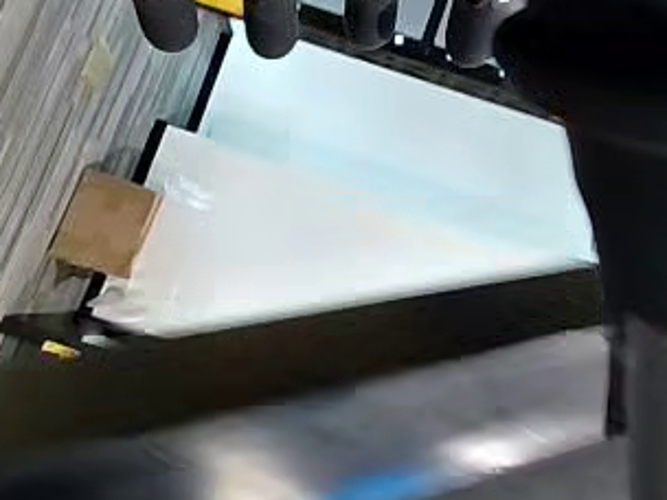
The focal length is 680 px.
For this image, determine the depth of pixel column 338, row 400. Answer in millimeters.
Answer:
Approx. 146 millimeters
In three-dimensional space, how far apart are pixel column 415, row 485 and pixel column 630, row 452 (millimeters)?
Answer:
Approx. 69 millimeters
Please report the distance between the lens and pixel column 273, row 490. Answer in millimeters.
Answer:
Approx. 140 millimeters
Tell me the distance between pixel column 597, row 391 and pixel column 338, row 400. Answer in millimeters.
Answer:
Approx. 61 millimeters
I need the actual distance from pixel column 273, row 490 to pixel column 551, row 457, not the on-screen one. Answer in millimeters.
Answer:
Approx. 63 millimeters
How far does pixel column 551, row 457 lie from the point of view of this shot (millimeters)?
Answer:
Approx. 159 millimeters
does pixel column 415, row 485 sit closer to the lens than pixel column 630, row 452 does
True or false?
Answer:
False
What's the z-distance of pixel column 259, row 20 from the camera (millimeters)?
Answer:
Approx. 187 millimeters
